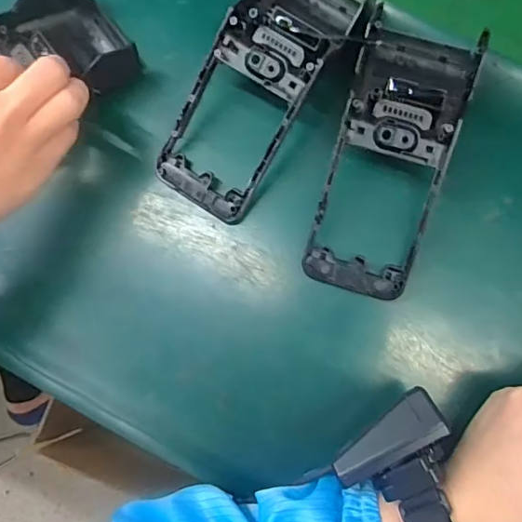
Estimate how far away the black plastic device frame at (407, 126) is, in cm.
34.9
